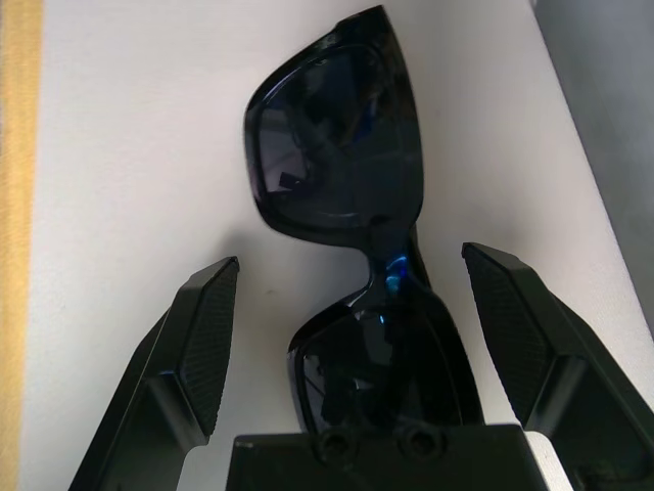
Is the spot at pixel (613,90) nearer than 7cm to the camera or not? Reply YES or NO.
NO
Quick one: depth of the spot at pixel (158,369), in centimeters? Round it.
8cm
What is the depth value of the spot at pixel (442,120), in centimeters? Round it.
14cm
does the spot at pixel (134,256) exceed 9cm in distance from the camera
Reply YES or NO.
YES
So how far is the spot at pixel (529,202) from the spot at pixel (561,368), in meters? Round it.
0.08m
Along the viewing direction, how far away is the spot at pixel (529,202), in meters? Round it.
0.14m
